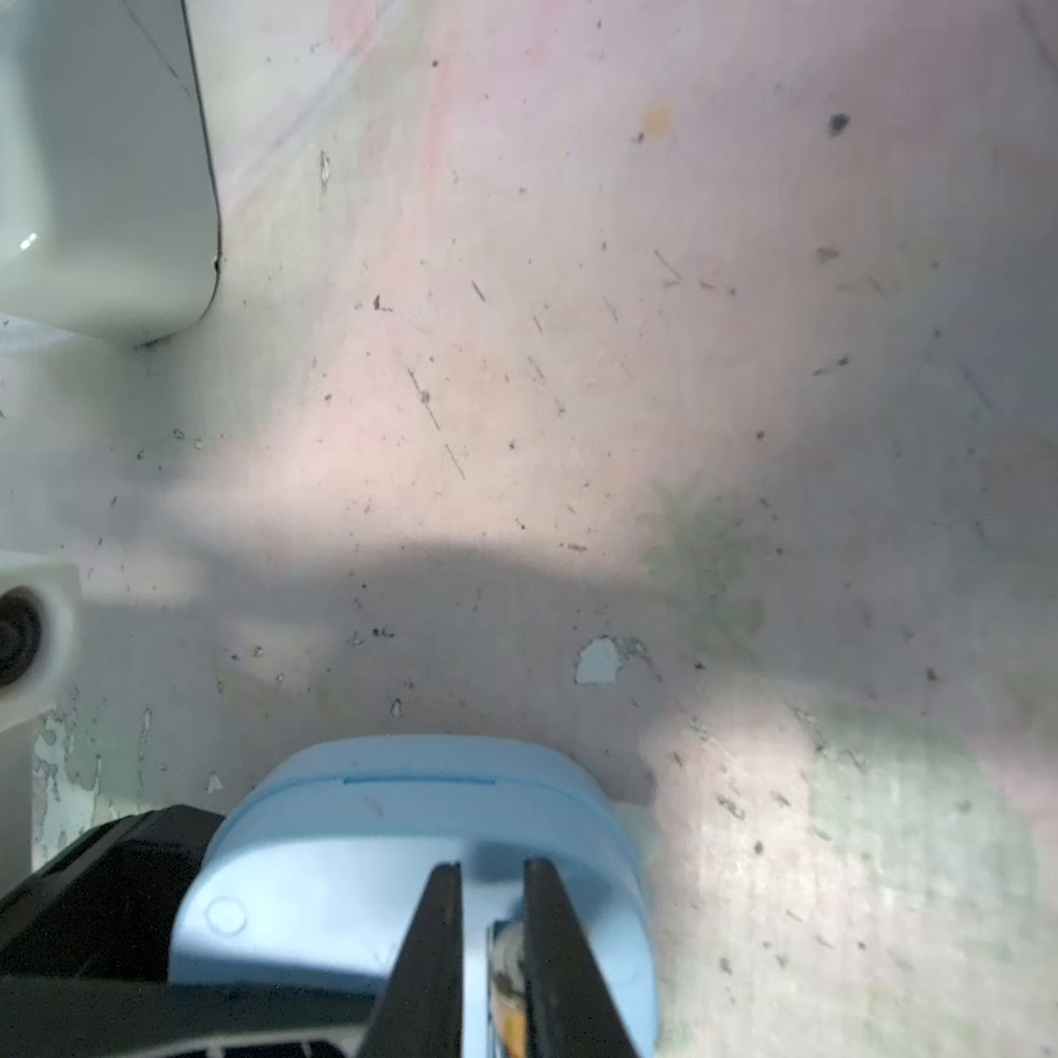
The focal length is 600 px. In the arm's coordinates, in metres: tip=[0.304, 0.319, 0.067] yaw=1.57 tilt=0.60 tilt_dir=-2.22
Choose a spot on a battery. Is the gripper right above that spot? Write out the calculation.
Battery: at (507, 994)
Going straight down, the gripper lands at: (490, 877)
Offset right in the image ≈ 0.007 m
Offset up in the image ≈ -0.011 m
Image right, in the arm's axes = (cos(yaw), sin(yaw)) = (cos(1.57), sin(1.57)) = (0.001, 1.000)
Image up, in the arm's axes = (-sin(yaw), cos(yaw)) = (-1.000, 0.001)
Move = offset right · image right + offset up · image up = 0.007 · (0.001, 1.000) + (-0.011) · (-1.000, 0.001) = (0.011, 0.007) m
Target = tip + move = (0.304, 0.319) + (0.011, 0.007) = (0.315, 0.326) m
Length of the move = √(0.011² + 0.007²) = 0.013 m
Lined up (within 0.02 m)? 0.013 < 0.02, so yes
